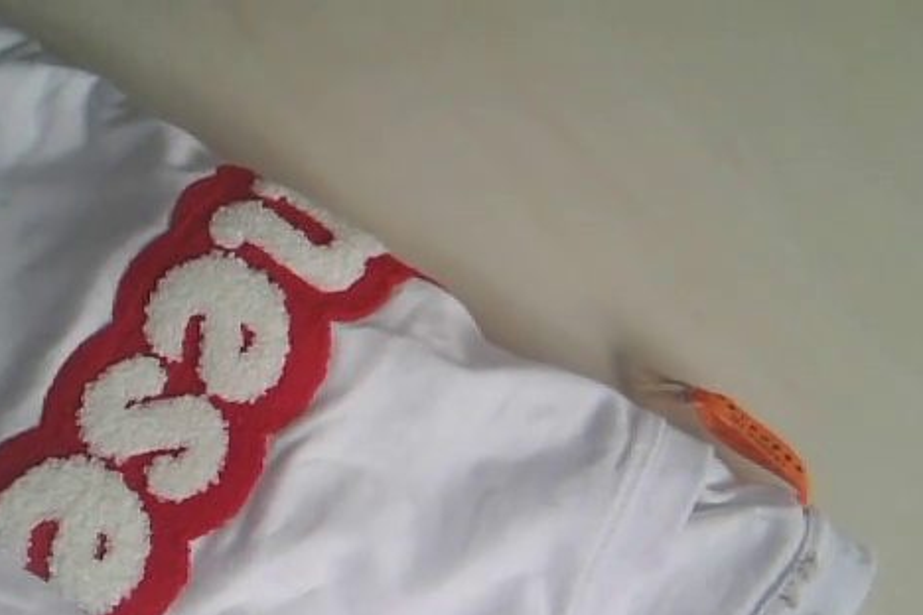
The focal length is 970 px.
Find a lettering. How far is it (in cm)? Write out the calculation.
Pixel: (174, 387)
Opposite edges: (44, 579), (316, 217)
Apparent span = √((316 − 44)² + (579 − 217)²) = 453 px
Physical span ≈ 13.0 cm
Distance = focal length × physical span ÷ apparent span = 970 × 13.0 ÷ 453 = 27.8 cm
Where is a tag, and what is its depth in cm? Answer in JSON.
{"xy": [754, 444], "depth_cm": 31.3}
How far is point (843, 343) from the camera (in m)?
0.35
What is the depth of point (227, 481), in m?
0.27
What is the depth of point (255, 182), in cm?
29.5
